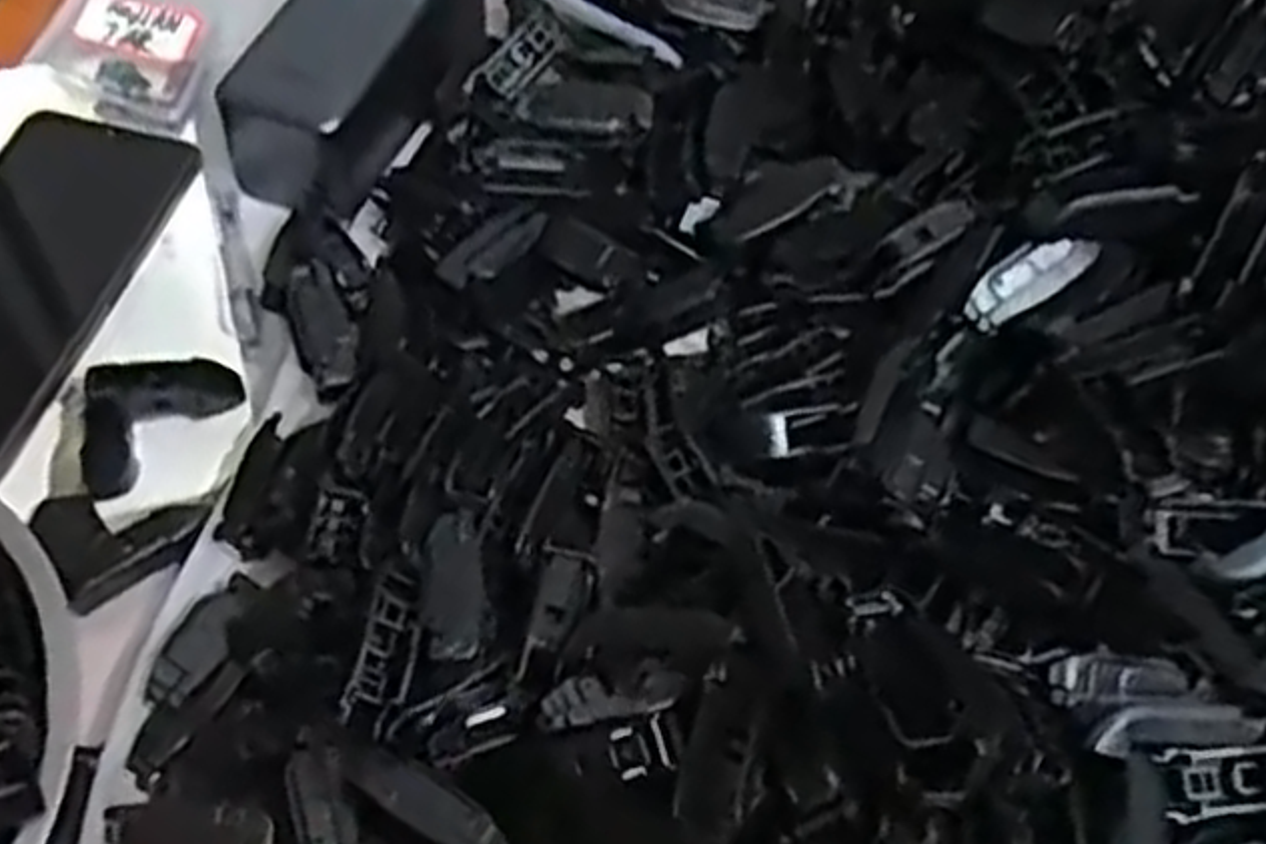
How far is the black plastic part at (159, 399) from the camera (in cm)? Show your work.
Edge pixels: (83, 398), (246, 398)
Real size ≈ 5.6 cm
Size in pixels = 246 − 83 = 163 px
Focal length ≈ 1350 px
Depth = focal length × real size / size in pixels = 1350 × 5.6 / 163 = 46.4 cm
